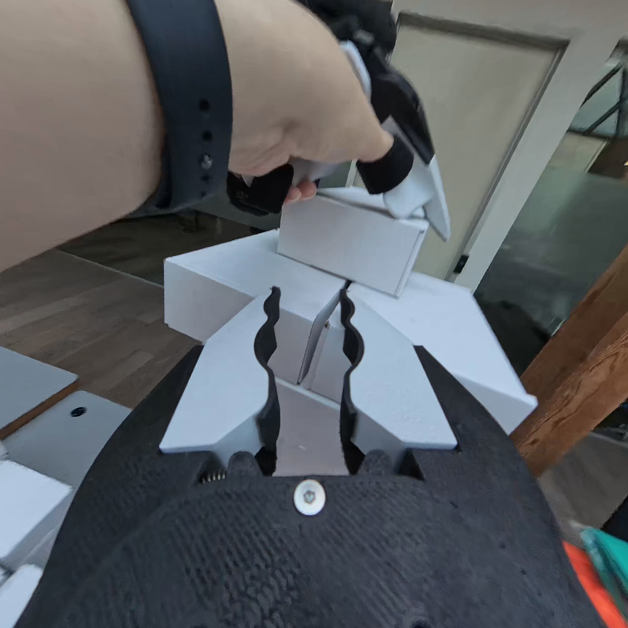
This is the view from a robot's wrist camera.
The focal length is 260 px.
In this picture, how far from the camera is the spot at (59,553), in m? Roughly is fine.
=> approx. 0.05 metres
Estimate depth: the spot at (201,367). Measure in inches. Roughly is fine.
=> approx. 3 inches
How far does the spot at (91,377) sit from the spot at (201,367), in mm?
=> approx. 2188 millimetres
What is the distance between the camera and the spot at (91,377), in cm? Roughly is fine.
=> approx. 171 centimetres
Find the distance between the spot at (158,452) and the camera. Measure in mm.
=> approx. 62 millimetres
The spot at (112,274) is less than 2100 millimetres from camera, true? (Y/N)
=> N
